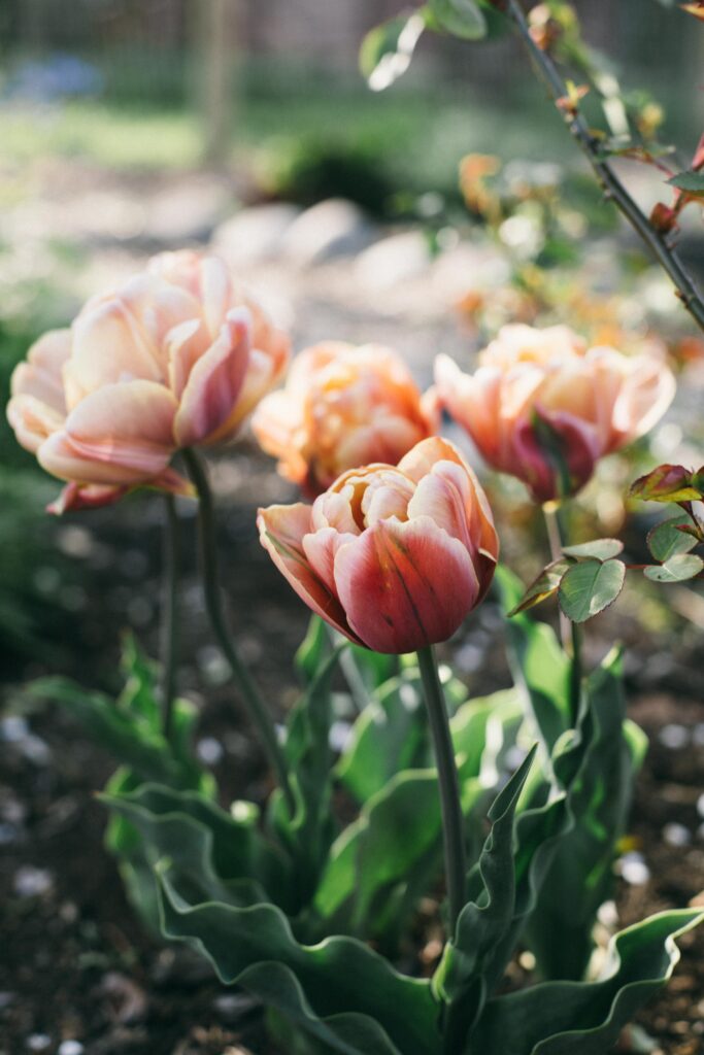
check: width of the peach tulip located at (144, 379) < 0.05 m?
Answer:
no
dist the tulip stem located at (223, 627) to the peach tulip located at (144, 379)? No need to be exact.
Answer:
0.11 m
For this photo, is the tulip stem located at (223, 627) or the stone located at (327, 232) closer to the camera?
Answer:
the tulip stem
